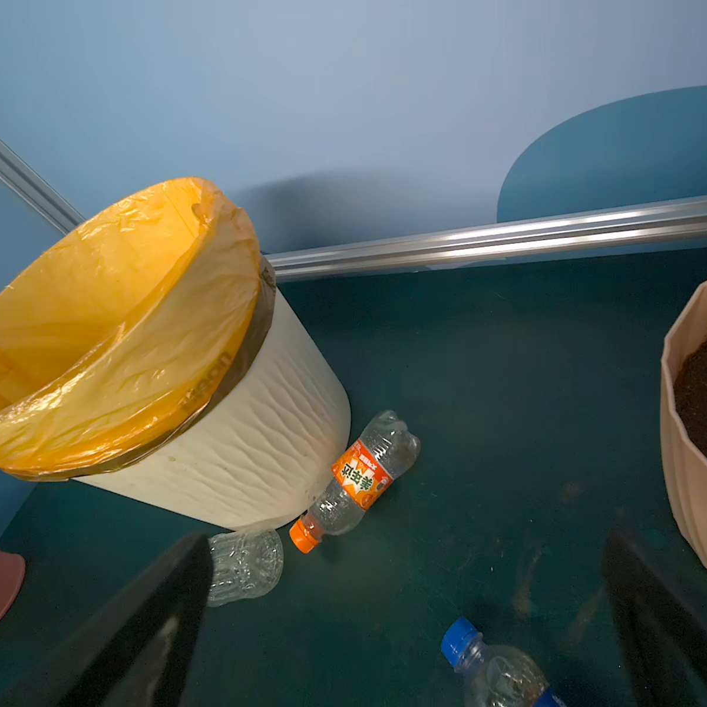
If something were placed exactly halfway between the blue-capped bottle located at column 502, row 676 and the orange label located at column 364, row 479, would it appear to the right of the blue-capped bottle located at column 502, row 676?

No.

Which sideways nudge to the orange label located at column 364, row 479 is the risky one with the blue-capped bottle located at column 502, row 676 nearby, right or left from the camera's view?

Right.

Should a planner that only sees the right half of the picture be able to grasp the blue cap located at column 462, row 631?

Yes.

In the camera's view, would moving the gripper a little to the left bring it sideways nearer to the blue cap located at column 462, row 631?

No.

